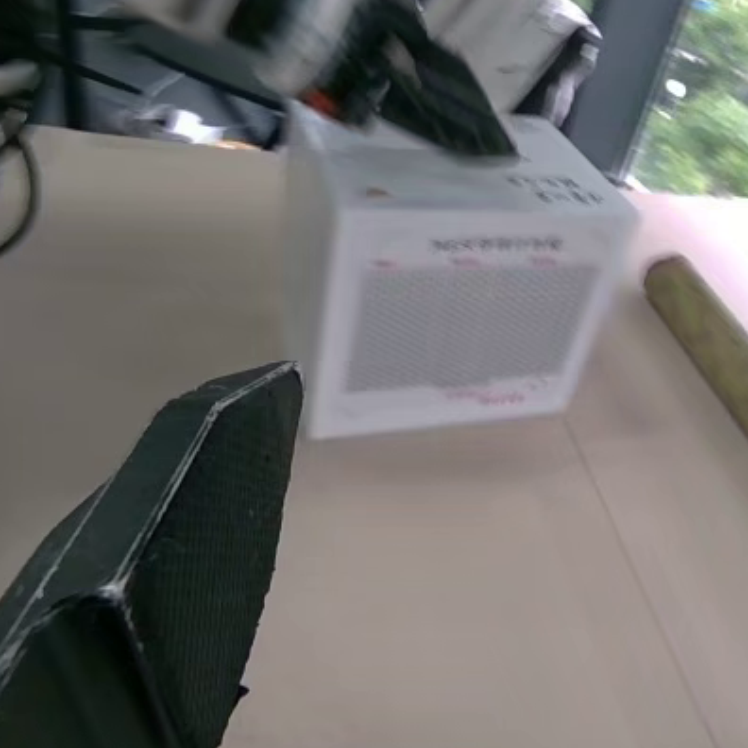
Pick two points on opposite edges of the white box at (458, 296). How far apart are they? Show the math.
Real size ≈ 14.1 cm
Edge pixels: (455, 422), (462, 160)
Apparent size = √((462 - 455)² + (422 - 160)²) = 262 px
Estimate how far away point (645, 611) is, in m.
0.368
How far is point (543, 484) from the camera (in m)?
0.420
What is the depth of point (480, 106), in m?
0.367
